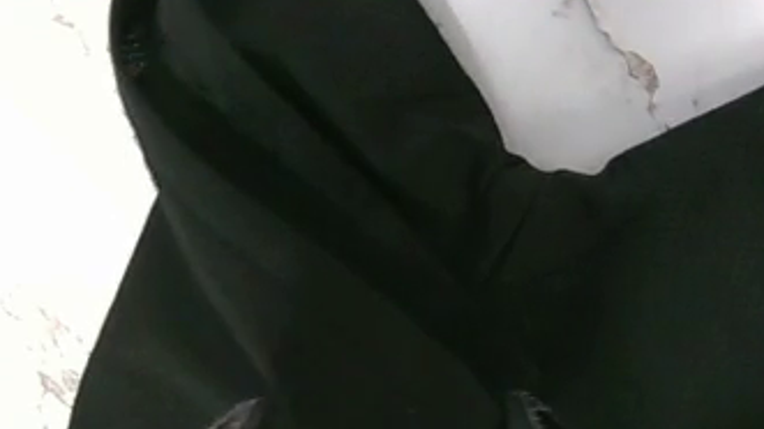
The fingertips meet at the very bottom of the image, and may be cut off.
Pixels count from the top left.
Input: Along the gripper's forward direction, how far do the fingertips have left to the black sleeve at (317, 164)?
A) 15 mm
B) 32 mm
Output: B
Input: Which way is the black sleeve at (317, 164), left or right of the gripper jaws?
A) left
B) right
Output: A
